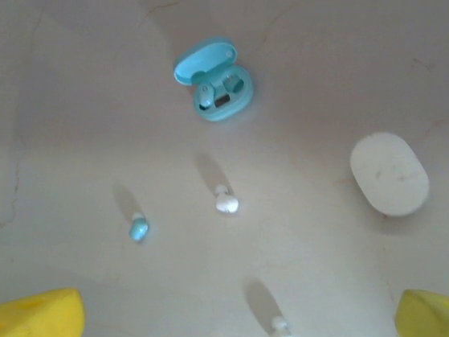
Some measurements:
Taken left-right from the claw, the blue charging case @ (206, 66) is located 3 cm left.
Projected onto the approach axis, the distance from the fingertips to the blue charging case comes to 23 cm.
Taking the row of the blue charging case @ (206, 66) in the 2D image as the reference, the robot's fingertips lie below it.
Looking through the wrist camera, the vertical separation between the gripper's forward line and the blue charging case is 5 cm up.
